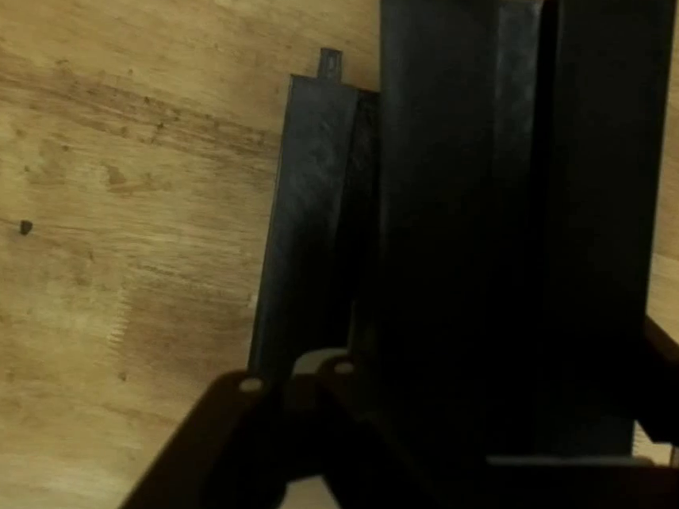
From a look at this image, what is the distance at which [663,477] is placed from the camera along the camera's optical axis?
0.089 metres

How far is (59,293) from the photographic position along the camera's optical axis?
0.269 metres

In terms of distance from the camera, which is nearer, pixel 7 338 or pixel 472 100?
pixel 472 100

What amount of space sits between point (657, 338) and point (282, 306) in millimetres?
139

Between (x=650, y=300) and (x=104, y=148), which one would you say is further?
(x=650, y=300)

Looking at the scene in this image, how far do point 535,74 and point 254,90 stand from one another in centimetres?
15.0

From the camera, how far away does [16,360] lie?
27.5cm

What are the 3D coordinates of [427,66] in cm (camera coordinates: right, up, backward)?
(2.0, 4.1, -12.7)

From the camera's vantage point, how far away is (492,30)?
0.125m

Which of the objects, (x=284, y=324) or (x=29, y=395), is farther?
(x=29, y=395)

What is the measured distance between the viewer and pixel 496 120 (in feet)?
0.442

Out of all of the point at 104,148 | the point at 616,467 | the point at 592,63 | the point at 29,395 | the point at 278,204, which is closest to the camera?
the point at 616,467

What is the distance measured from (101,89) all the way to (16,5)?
44 mm

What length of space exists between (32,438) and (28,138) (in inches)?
5.42

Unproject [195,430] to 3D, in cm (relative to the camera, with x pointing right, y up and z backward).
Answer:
(-2.4, -3.0, -10.2)

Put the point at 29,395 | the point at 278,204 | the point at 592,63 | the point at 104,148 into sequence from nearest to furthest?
the point at 592,63 → the point at 278,204 → the point at 104,148 → the point at 29,395

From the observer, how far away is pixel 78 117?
0.254 m

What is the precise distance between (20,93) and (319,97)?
129mm

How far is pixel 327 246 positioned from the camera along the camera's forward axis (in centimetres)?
22.5

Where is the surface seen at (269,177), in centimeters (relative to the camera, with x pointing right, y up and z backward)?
(-3.1, 3.5, -26.4)

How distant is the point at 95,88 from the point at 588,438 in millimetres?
228

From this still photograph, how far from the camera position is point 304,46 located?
9.94 inches

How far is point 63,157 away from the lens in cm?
25.7
